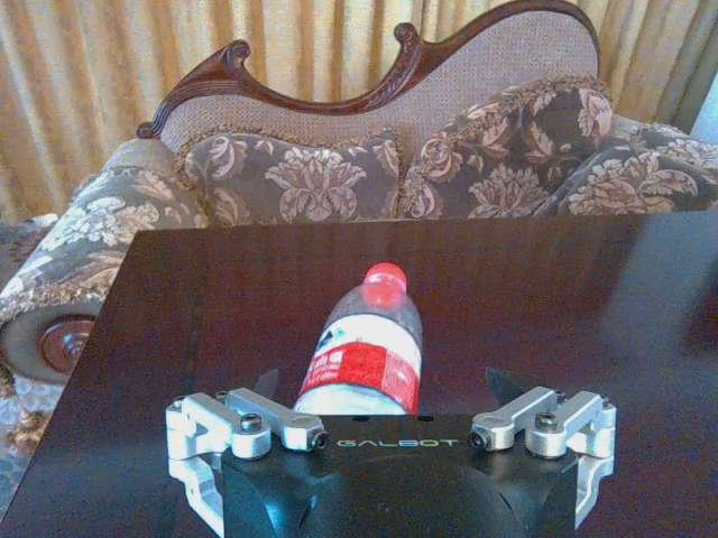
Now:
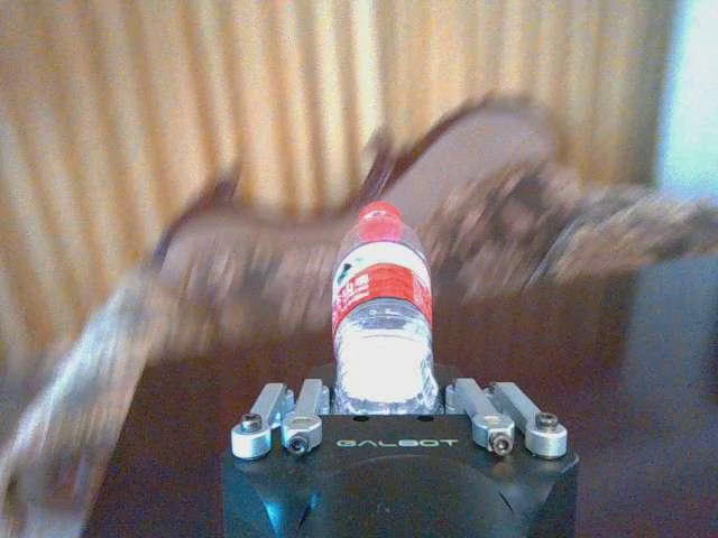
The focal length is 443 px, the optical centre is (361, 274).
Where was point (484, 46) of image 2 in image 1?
out of view
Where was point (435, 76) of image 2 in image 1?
out of view
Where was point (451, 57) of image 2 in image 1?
out of view
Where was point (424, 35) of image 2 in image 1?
out of view
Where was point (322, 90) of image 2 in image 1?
out of view
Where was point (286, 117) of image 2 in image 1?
out of view
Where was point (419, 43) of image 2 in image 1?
out of view
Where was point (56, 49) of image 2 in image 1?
out of view
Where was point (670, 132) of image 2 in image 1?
out of view
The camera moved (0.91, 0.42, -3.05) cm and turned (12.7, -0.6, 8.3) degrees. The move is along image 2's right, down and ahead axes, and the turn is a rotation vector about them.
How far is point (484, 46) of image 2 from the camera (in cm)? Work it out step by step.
Match in image 1: out of view, so can't triangulate
Depth ≈ 192.4 cm
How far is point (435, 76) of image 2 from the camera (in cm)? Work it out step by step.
Match in image 1: out of view, so can't triangulate
Depth ≈ 191.6 cm
